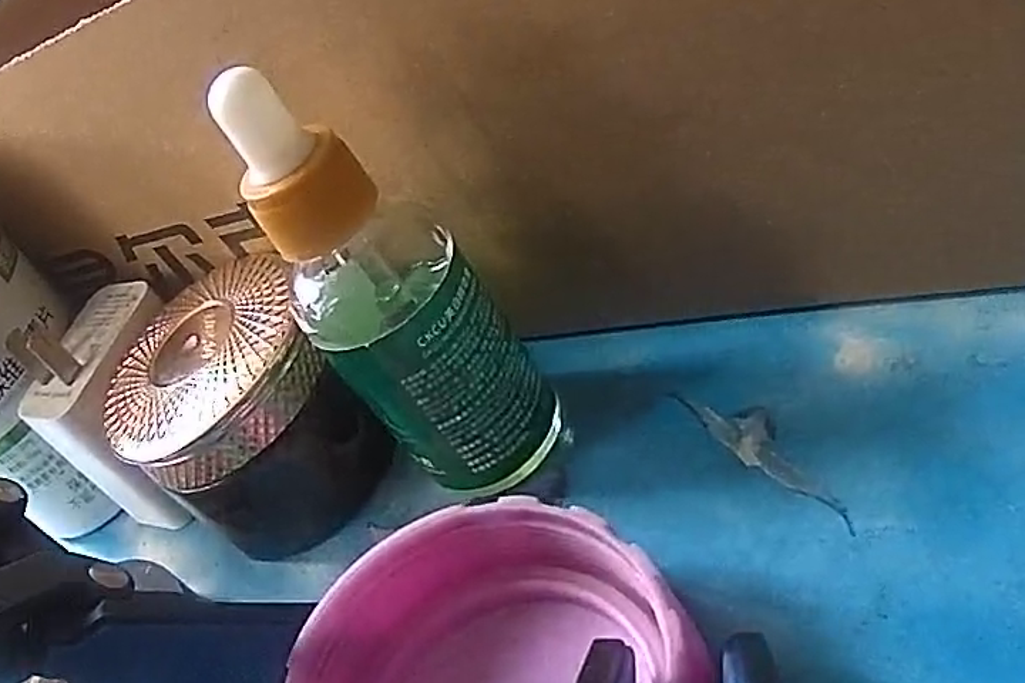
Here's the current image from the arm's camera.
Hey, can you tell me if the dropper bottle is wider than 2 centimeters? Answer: yes
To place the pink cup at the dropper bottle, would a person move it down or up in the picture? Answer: up
